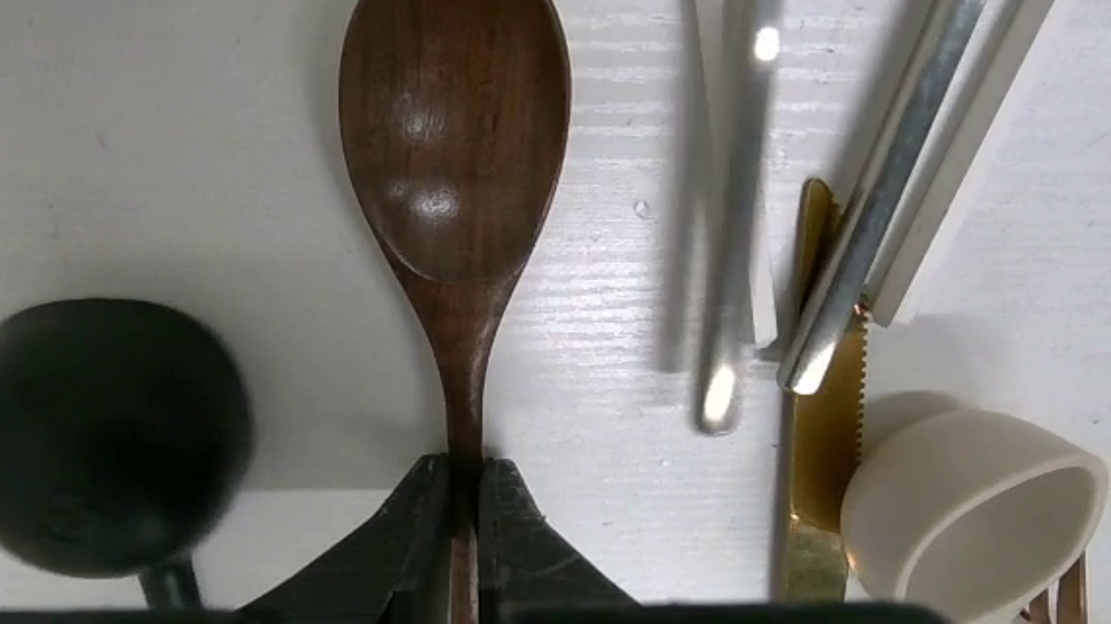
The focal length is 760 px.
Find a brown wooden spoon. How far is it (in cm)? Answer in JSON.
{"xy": [456, 107], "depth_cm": 10.7}
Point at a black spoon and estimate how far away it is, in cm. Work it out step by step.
Position in the image: (102, 430)
Edges: (103, 300), (103, 576)
Apparent size = 576 - 300 = 276 px
Actual size ≈ 4.7 cm
Depth = focal length × actual size / apparent size = 760 × 4.7 / 276 = 12.9 cm
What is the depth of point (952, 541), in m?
0.16
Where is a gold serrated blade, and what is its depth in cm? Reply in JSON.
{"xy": [812, 401], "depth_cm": 14.8}
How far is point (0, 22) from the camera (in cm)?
10.4
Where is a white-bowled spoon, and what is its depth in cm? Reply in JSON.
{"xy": [966, 496], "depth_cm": 12.9}
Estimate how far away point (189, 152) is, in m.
0.12
